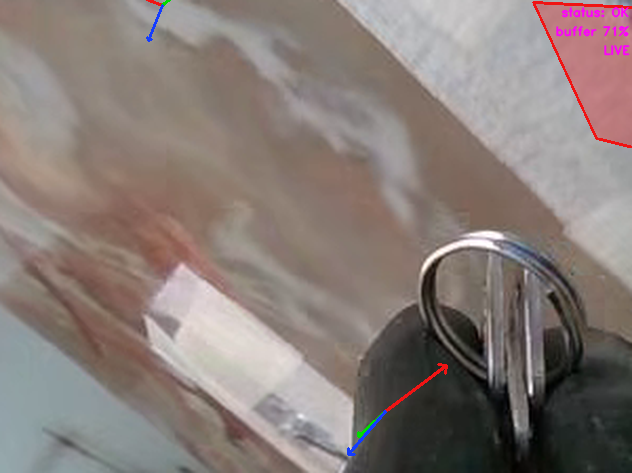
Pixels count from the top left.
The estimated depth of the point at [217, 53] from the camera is fourteen centimetres.
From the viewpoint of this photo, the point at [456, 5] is ten centimetres away.
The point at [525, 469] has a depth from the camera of eight centimetres.
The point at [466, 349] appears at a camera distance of nine centimetres.
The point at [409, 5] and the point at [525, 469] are six centimetres apart.
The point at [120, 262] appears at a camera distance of twenty-six centimetres.
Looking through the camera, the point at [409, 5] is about eleven centimetres away.
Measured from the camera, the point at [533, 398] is nine centimetres away.
